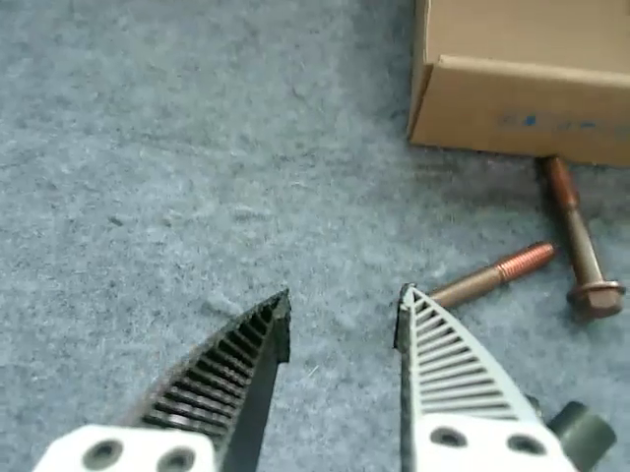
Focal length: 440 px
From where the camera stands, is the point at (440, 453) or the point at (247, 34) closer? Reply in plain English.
The point at (440, 453), I think.
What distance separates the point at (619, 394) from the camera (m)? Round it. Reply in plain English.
0.17m from the camera.
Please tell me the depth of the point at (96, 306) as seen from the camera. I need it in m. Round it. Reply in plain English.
Close to 0.19m.
